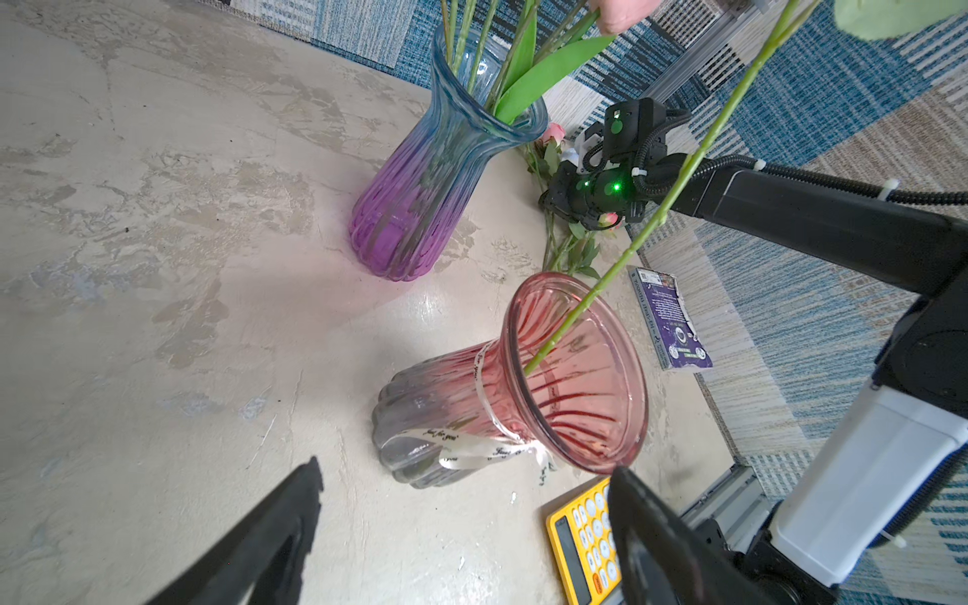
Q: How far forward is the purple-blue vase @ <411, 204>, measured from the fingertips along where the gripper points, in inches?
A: about 9.8 in
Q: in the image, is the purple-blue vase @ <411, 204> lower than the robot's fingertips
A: no
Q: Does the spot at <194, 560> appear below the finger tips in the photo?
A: yes
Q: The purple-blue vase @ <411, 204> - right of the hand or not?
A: no
